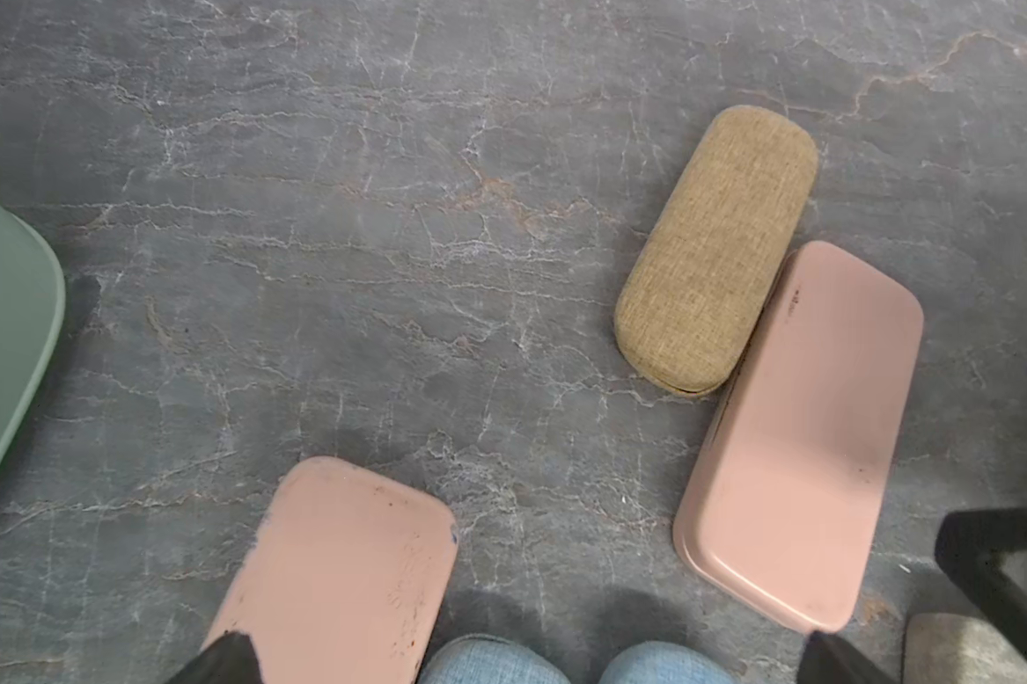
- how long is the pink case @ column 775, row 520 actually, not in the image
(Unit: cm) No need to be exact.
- 16 cm
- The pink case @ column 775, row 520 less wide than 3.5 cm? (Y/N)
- N
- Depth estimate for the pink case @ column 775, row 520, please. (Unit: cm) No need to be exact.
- 24 cm
